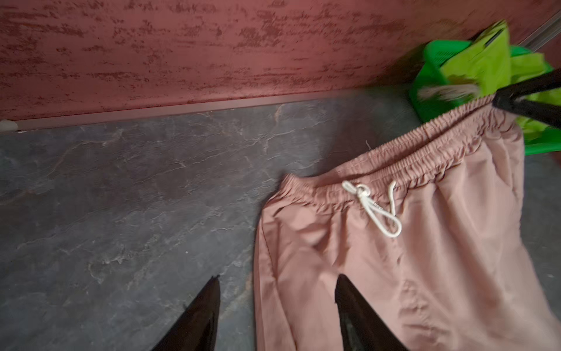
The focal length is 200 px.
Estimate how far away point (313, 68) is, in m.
0.40
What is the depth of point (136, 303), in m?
0.23
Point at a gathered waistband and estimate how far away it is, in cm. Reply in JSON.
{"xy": [415, 155], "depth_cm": 25.4}
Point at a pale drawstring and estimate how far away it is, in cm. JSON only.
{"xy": [361, 190], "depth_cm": 27.1}
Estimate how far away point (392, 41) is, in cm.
39.5
